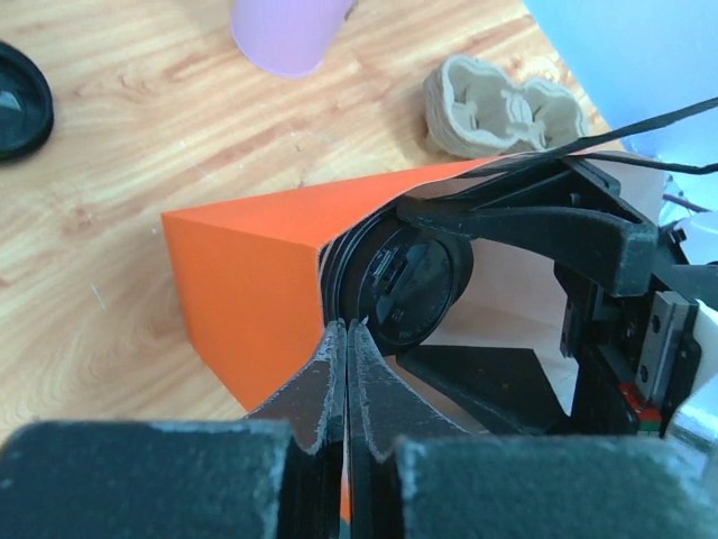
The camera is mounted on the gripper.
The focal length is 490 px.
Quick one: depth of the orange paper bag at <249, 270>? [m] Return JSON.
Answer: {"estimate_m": 0.260}
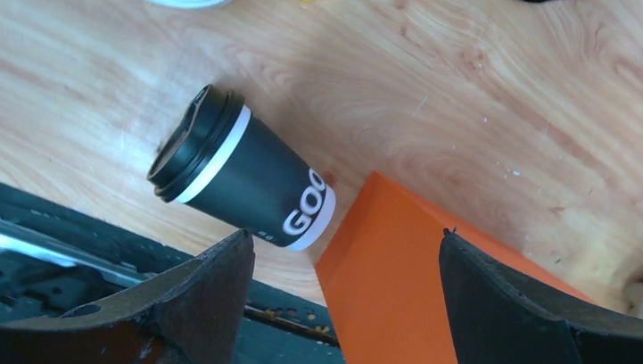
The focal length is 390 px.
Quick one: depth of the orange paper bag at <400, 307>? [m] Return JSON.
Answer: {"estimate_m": 0.222}
